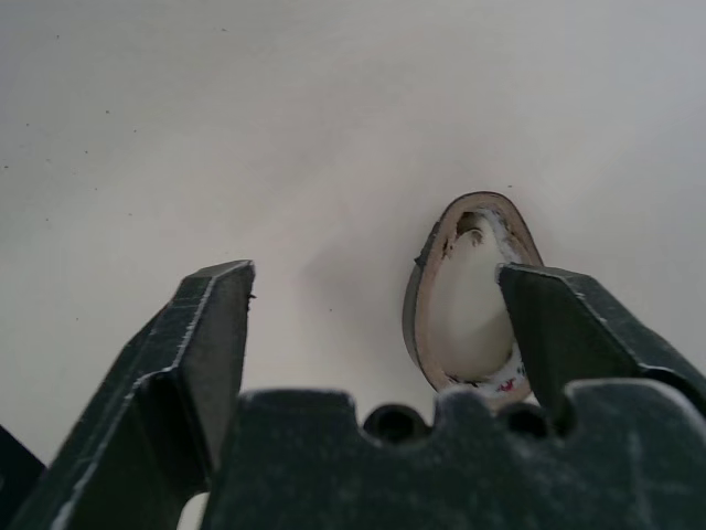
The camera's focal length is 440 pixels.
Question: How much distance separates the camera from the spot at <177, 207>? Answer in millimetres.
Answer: 135 mm

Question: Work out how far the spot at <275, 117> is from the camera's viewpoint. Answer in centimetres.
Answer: 13.6 cm

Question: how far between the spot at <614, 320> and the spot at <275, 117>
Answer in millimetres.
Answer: 108 mm

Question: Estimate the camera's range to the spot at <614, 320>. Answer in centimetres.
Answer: 6.7 cm

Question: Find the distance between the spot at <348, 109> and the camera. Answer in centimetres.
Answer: 13.6 cm

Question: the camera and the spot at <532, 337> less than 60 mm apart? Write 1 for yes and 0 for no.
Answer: 0

